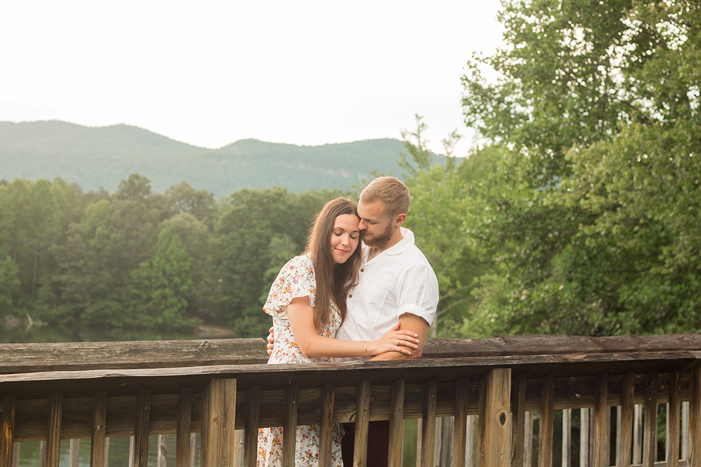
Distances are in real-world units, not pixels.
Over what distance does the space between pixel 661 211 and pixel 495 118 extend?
18.9ft

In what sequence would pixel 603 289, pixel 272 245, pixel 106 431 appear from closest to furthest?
pixel 106 431, pixel 603 289, pixel 272 245

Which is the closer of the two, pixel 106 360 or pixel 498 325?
pixel 106 360

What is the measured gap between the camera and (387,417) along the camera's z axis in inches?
83.7

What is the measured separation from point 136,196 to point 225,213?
45.5 ft

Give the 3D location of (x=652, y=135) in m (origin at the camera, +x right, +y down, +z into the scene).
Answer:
(3.76, -1.23, 7.56)

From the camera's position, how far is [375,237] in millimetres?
2564

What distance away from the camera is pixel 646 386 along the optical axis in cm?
267

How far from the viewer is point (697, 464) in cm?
285

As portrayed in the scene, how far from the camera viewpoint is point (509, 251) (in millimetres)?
11305

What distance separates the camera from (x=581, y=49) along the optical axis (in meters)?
9.92

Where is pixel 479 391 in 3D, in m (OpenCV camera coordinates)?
(0.48, 0.59, 2.27)

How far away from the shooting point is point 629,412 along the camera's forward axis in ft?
8.48

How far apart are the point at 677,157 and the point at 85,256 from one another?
152 feet

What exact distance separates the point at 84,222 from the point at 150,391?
170 ft

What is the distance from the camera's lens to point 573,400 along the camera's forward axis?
8.20 ft

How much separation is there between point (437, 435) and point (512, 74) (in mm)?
9569

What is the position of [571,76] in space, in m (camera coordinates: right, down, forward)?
(3.66, -2.59, 10.04)

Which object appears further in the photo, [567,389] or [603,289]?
[603,289]

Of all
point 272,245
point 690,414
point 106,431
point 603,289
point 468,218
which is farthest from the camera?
point 272,245

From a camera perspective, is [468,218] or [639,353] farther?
[468,218]

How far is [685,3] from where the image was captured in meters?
7.30

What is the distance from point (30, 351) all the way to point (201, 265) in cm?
4884
